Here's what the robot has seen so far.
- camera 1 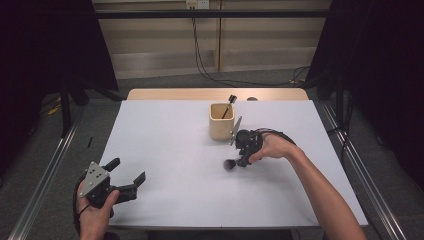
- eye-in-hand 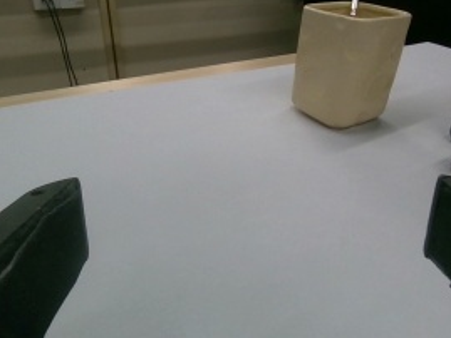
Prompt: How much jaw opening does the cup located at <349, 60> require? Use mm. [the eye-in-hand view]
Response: 98 millimeters

